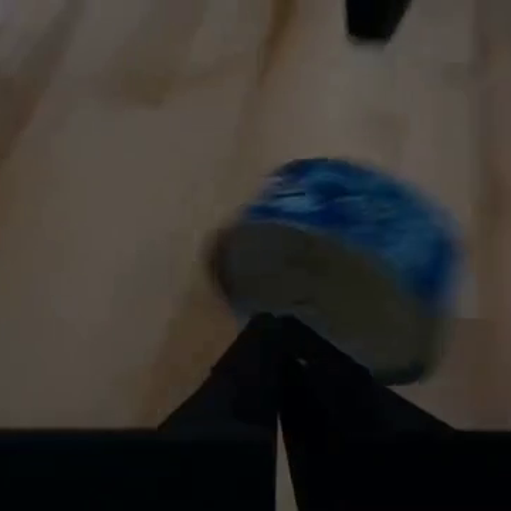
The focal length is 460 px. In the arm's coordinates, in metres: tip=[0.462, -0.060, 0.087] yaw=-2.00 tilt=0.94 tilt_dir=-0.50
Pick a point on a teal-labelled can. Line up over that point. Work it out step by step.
Teal-labelled can: pixel (337, 250)
Spot straight below the gripper: (247, 425)
Error right in the picture: about 0.016 m
Error up in the picture: about 0.026 m
Picture right, in the arm's axes = (cos(yaw), sin(yaw)) = (cos(-2.00), sin(-2.00)) = (-0.416, -0.909)
Picture up, in the arm's axes = (-sin(yaw), cos(yaw)) = (0.909, -0.416)
Move = error right * picture right + error up * picture up = 0.016 * (-0.416, -0.909) + 0.026 * (0.909, -0.416) = (0.017, -0.025) m
New position = tip + move = (0.462, -0.060) + (0.017, -0.025) = (0.479, -0.085) m
Distance to move = sqrt(0.017^2 + (-0.025)^2) = 0.030 m
Lined up before moving (within 0.02 m)? 0.030 >= 0.02, so no
